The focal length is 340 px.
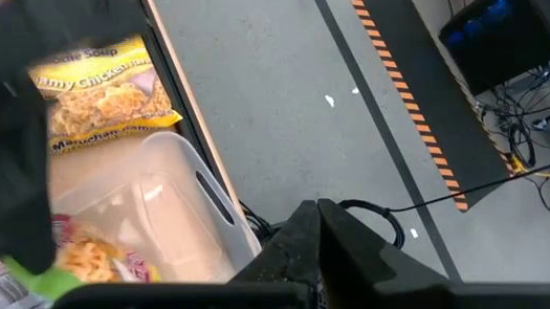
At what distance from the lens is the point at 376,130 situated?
5.304ft

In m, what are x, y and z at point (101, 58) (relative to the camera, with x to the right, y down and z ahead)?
(-0.158, -0.088, 0.309)

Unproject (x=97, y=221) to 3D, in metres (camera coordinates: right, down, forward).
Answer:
(-0.156, 0.059, 0.300)

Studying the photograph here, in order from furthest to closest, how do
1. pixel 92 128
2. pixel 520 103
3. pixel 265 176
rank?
pixel 520 103 → pixel 265 176 → pixel 92 128

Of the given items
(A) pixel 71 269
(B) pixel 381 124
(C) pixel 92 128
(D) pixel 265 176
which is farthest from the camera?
(B) pixel 381 124

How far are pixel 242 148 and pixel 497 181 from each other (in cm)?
147.4

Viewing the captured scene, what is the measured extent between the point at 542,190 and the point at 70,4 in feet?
8.409

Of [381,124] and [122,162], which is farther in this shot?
[381,124]

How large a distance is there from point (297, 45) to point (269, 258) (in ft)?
5.235

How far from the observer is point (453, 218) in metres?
1.653

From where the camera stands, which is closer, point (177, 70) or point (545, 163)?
point (177, 70)

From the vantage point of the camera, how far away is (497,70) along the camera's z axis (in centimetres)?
186.5

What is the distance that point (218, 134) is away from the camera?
1.274 m

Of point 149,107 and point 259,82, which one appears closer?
point 149,107

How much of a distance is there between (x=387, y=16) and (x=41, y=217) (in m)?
2.061

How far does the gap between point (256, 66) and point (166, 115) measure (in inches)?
46.08

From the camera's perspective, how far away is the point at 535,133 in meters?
2.123

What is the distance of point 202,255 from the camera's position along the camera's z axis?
12.89 inches

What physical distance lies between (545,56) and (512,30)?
0.204 meters

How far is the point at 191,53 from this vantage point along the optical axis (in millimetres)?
1332

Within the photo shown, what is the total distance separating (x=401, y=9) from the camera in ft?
6.452

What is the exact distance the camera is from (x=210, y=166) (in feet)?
1.138

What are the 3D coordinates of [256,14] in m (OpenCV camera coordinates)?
(-0.085, -0.632, 1.529)
